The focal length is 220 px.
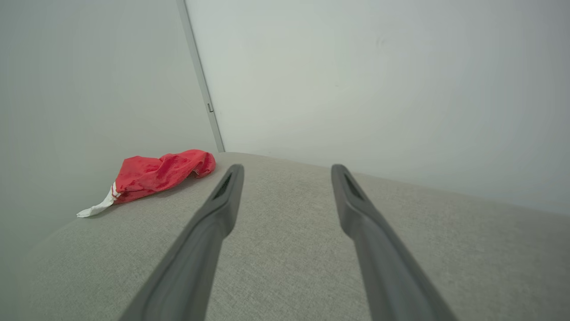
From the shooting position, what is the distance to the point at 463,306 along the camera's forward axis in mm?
187

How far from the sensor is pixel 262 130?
80.5 cm

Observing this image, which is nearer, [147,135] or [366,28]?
[366,28]

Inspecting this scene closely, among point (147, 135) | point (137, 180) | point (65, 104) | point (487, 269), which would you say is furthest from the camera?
point (147, 135)

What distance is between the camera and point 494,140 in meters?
0.42

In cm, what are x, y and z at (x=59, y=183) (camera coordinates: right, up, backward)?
(-62.4, -6.8, -57.4)

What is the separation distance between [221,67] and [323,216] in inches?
27.89

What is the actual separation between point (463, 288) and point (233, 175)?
0.25 m

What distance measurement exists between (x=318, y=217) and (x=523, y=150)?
1.402 ft

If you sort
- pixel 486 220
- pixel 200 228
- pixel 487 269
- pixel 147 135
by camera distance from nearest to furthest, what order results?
pixel 200 228 → pixel 487 269 → pixel 486 220 → pixel 147 135

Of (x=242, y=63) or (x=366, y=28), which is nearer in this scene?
(x=366, y=28)

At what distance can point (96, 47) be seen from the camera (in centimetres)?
59.5

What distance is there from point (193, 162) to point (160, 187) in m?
0.08

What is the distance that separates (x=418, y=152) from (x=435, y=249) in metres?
0.32

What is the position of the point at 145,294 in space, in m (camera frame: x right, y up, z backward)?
(-0.036, -0.035, -0.054)

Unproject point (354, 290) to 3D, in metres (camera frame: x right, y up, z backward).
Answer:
(0.070, -0.133, -0.217)

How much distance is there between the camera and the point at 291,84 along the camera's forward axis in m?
0.66

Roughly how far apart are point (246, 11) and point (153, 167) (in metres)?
0.54

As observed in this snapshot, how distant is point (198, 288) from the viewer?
6.2 centimetres

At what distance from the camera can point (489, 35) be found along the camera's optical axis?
0.37m

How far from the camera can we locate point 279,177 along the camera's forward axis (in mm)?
464

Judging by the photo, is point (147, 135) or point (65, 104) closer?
point (65, 104)

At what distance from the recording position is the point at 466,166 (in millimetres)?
463
